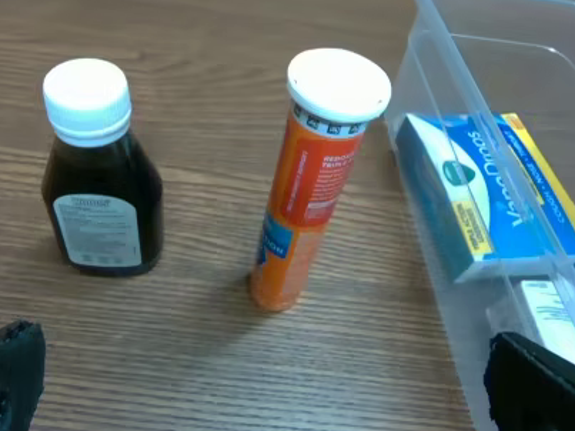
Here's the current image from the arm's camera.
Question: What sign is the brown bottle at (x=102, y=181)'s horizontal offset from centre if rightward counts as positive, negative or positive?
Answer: Negative

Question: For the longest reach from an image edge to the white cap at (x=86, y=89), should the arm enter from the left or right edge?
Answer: Right

